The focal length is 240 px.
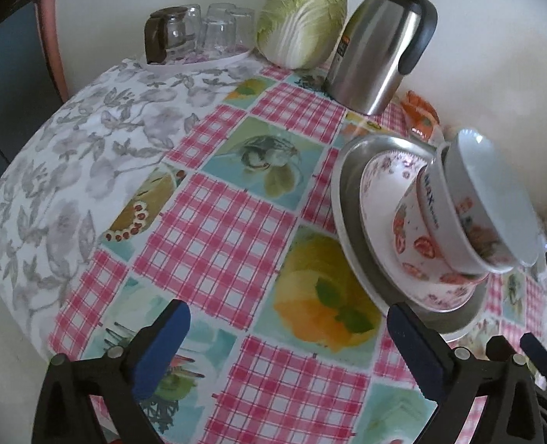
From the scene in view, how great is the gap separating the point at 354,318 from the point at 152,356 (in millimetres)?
185

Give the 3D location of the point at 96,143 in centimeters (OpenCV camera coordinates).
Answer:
(-24.8, -11.1, 25.0)

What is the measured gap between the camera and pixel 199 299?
18.9cm

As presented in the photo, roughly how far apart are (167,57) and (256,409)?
1.853 ft

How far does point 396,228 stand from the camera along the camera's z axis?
18.6 centimetres

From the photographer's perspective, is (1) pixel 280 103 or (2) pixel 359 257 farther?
(1) pixel 280 103

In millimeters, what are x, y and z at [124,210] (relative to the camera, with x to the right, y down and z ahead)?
(-157, -14, 215)

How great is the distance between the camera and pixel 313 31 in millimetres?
294

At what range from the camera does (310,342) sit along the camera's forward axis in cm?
18.5

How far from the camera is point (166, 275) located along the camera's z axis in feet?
0.634

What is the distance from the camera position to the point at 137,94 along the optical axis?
307 mm

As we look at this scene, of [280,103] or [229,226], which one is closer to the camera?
[229,226]

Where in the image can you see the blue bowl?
(491, 199)

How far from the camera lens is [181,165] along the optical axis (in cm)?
25.0

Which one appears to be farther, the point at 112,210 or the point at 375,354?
the point at 112,210

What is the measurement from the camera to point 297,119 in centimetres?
31.5

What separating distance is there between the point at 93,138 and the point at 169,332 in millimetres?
324

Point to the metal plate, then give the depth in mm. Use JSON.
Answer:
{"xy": [350, 207], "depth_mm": 183}

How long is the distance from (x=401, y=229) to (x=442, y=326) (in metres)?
0.094
